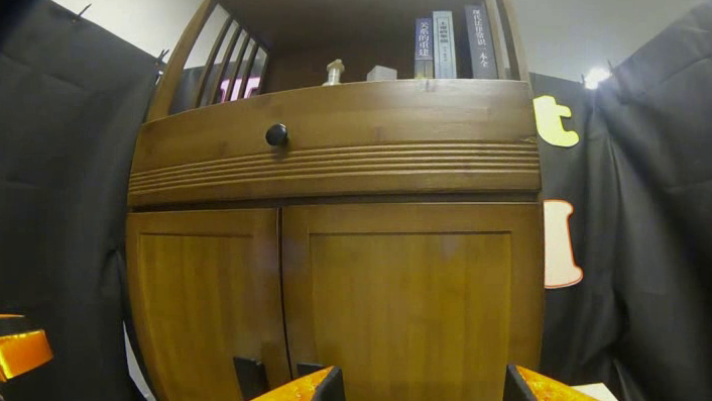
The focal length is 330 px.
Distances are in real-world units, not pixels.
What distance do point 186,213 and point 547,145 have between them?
3.231ft

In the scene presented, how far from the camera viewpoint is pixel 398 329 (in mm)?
284

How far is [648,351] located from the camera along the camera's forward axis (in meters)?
0.47

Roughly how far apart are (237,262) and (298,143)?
161 millimetres

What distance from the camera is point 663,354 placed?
1.383 ft

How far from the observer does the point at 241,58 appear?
72.9 centimetres

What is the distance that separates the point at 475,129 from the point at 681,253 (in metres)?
0.67

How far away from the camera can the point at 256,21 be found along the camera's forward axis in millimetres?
683

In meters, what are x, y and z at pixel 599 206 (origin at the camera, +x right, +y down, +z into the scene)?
(0.717, 0.001, 0.764)

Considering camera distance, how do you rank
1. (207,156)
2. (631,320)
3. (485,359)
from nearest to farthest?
(485,359) → (207,156) → (631,320)

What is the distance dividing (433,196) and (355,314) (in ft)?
0.49

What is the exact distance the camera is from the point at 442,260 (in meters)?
0.28

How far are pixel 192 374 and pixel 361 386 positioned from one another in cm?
24.5

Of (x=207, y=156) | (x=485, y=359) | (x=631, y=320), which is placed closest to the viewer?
(x=485, y=359)

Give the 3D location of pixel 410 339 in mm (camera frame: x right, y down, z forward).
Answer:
(48, 151, 280)

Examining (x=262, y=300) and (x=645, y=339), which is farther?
(x=645, y=339)

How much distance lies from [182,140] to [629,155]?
106.2 cm

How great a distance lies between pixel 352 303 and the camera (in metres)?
0.30

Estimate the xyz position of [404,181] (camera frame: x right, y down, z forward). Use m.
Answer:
(0.046, -0.021, 0.306)

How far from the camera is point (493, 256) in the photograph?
27.1 centimetres

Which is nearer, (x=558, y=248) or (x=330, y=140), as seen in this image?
(x=330, y=140)

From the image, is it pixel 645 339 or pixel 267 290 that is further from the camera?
pixel 645 339

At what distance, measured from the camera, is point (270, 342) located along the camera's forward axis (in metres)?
0.32
